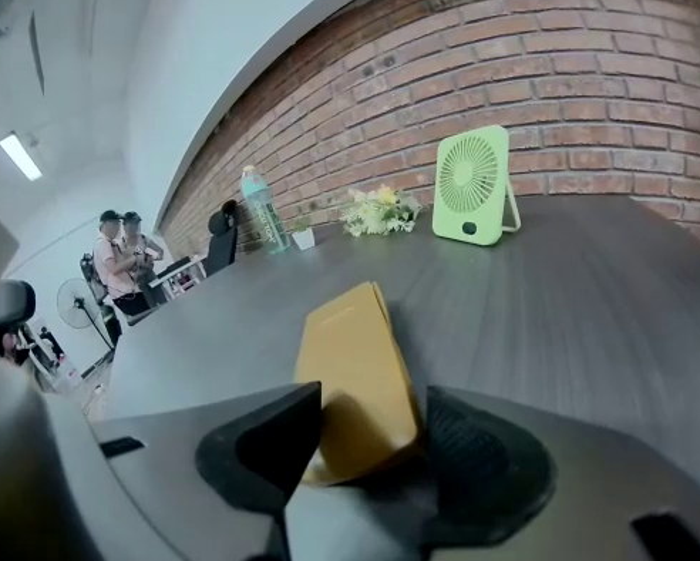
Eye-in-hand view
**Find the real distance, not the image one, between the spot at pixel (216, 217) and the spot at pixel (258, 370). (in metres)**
1.278 metres

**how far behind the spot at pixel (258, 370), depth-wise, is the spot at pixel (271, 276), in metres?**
0.266 metres

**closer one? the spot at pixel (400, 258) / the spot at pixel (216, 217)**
the spot at pixel (400, 258)

